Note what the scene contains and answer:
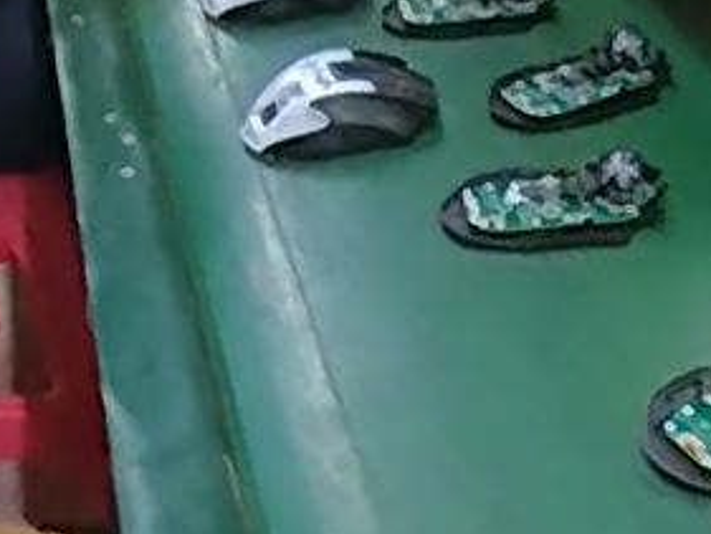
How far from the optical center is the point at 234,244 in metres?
0.773

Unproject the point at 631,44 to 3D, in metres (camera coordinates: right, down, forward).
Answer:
(0.168, -0.136, 0.867)

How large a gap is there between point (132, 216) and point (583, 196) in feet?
0.812

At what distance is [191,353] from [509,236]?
179mm

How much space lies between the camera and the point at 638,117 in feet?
2.764

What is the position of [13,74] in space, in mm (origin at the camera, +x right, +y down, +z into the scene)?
(-325, -183, 1363)

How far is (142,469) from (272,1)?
1.538ft

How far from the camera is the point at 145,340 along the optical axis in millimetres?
698

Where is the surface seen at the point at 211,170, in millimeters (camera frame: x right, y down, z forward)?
(-84, -56, 833)

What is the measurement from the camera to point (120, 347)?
694 millimetres

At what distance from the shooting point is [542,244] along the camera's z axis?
749 mm

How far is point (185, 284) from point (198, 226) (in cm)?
5.7

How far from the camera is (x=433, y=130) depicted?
839mm

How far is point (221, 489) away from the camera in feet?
1.989

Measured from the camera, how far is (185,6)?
1010mm

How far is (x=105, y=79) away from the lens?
928mm
